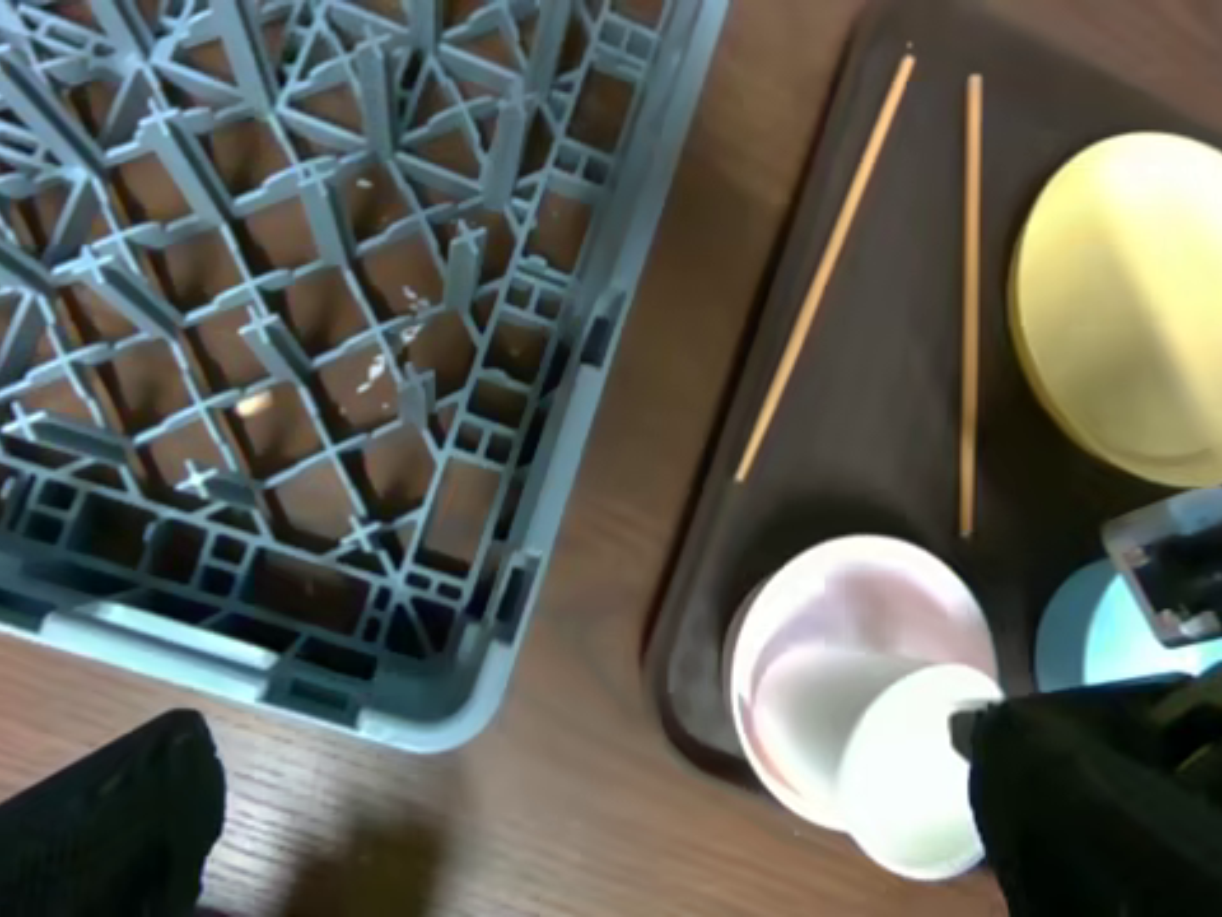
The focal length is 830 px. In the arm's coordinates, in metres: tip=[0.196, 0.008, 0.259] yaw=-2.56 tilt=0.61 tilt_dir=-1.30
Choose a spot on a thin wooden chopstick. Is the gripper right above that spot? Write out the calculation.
Thin wooden chopstick: pixel (905, 64)
Where the gripper would land: (457, 612)
Gap right in the image: about 0.220 m
Gap up in the image: about 0.274 m
Image right, in the arm's axes = (cos(yaw), sin(yaw)) = (cos(-2.56), sin(-2.56)) = (-0.836, -0.549)
Image up, in the arm's axes = (-sin(yaw), cos(yaw)) = (0.549, -0.836)
Move = gap right * image right + gap up * image up = 0.220 * (-0.836, -0.549) + 0.274 * (0.549, -0.836) = (-0.033, -0.350) m
Goal = tip + move = (0.196, 0.008) + (-0.033, -0.350) = (0.163, -0.342) m
Length of the move = sqrt((-0.033)^2 + (-0.350)^2) = 0.352 m
Lined up (within 0.02 m)? 0.352 >= 0.02, so no
